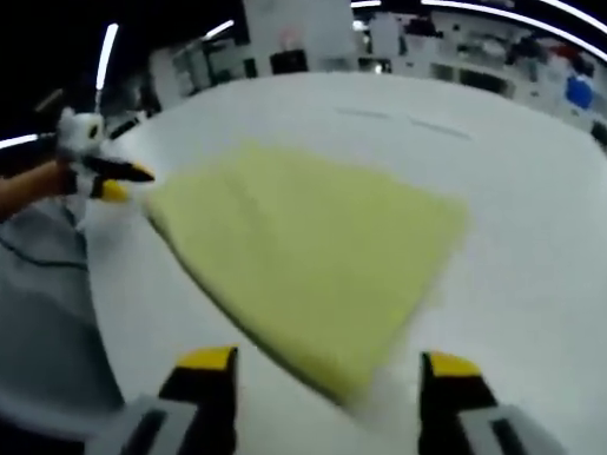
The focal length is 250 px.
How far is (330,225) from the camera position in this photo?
0.232 metres

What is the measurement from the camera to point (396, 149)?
0.333 metres

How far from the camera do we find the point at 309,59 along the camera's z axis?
7.094 ft

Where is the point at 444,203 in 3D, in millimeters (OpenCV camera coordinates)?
(148, -27, 229)

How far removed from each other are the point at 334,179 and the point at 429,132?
8.96 inches

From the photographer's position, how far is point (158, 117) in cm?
118.6

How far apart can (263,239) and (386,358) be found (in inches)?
5.97

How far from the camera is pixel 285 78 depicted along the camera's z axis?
43.98 inches

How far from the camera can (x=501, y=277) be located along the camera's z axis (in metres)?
0.152

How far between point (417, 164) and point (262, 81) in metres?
1.215

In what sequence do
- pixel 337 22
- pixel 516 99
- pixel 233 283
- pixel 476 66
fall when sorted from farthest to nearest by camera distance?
pixel 337 22 > pixel 476 66 > pixel 516 99 > pixel 233 283

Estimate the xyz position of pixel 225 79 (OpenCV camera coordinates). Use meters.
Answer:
(-1.898, -3.486, 4.897)

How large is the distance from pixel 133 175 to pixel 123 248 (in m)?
0.116

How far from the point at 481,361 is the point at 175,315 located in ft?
0.782

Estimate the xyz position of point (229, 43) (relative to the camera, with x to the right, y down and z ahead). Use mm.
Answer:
(-1791, -4211, 4324)

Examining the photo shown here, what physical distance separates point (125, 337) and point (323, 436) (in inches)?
7.57

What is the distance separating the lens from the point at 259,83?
1155 mm

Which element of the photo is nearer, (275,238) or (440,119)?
(275,238)

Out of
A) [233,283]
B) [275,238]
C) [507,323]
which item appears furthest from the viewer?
[275,238]

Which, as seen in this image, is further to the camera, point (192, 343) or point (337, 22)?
point (337, 22)

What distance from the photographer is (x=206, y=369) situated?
0.084 m

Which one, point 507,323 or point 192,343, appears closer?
point 507,323

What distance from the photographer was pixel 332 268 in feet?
0.640
